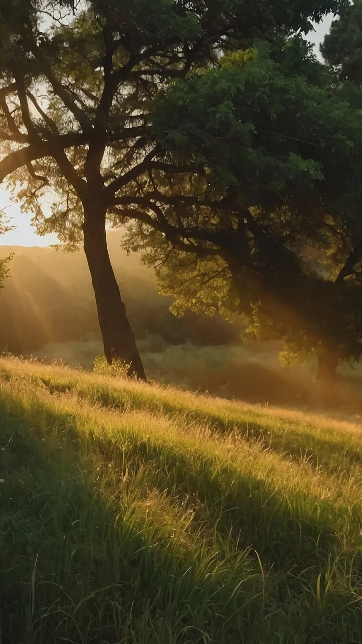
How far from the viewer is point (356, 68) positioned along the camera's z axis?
20380 millimetres

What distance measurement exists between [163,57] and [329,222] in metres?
7.91

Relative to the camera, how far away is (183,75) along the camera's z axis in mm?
14866

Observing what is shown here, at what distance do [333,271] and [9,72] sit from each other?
16.3m

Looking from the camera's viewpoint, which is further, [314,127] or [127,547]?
[314,127]

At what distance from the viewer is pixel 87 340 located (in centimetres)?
4128

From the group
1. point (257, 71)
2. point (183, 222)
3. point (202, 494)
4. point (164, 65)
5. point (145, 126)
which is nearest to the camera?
point (202, 494)

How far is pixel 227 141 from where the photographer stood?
474 inches

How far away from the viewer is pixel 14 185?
64.2 feet

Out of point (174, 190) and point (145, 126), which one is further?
point (174, 190)

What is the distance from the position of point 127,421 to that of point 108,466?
4.40ft

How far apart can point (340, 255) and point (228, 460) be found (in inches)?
729

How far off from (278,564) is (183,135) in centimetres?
999

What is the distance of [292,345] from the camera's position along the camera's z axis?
76.4 feet

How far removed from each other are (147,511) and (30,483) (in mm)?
872

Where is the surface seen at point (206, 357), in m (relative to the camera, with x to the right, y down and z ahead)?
(1.55, 2.15, 33.69)

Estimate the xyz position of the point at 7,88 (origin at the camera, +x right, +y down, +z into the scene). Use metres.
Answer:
(-4.58, -6.17, 14.26)

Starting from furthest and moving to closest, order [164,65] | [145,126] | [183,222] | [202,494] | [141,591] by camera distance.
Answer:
[183,222] → [164,65] → [145,126] → [202,494] → [141,591]

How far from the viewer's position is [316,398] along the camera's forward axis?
82.5 feet

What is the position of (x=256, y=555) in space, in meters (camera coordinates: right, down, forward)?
(0.49, 1.50, 3.58)

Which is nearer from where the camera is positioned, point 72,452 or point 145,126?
point 72,452

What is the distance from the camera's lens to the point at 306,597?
3164 millimetres

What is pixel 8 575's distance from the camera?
2.81m
